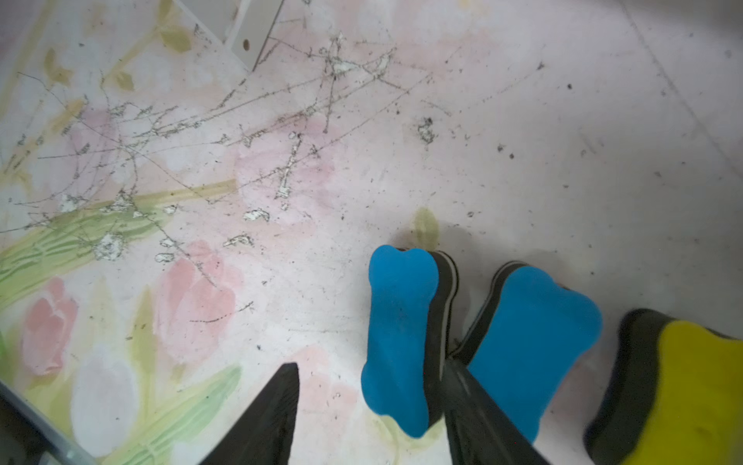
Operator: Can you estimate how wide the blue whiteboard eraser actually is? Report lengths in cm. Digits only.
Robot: 3.5
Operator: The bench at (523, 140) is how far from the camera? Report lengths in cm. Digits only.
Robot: 13.2
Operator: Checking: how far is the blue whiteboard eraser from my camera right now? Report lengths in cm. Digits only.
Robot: 11.3
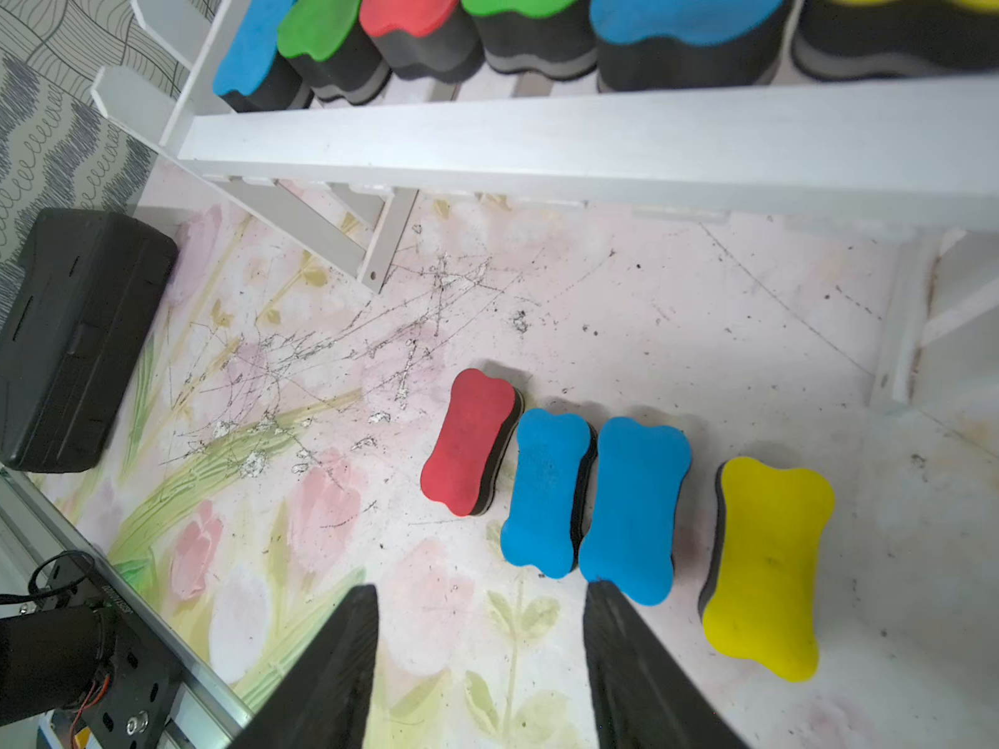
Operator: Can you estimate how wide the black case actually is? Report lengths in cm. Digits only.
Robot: 14.0
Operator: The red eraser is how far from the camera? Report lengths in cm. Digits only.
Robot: 22.6
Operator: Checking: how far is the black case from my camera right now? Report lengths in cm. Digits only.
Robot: 37.2
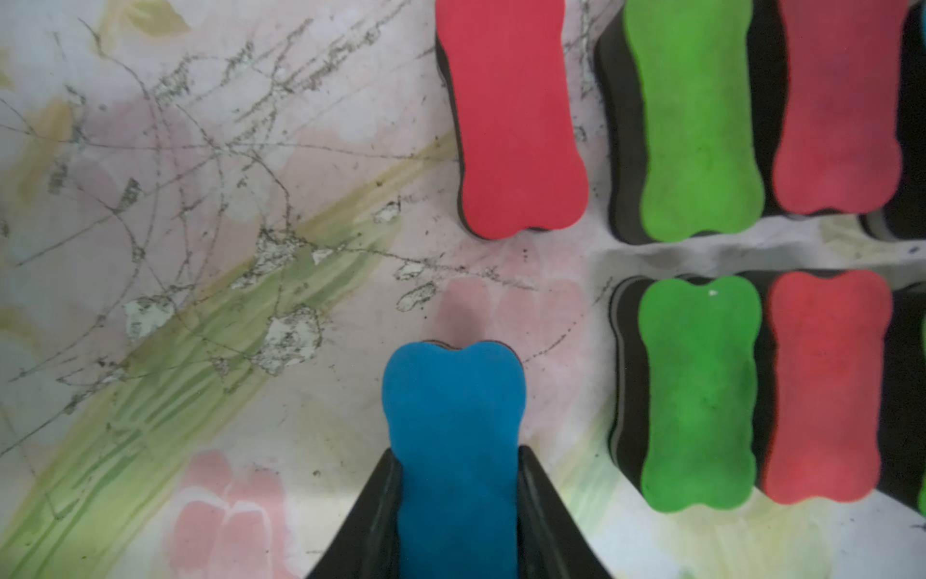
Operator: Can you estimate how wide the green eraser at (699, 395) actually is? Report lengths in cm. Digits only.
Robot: 3.5
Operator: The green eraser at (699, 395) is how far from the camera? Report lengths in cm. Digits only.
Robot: 10.5
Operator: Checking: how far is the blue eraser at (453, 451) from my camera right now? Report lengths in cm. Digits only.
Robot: 8.3
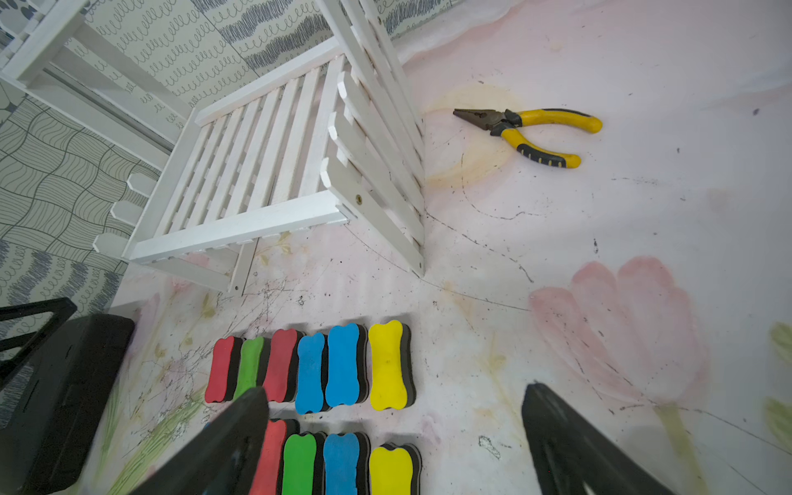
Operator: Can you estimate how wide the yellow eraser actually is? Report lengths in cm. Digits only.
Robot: 3.6
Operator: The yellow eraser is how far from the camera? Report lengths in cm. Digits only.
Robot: 25.4
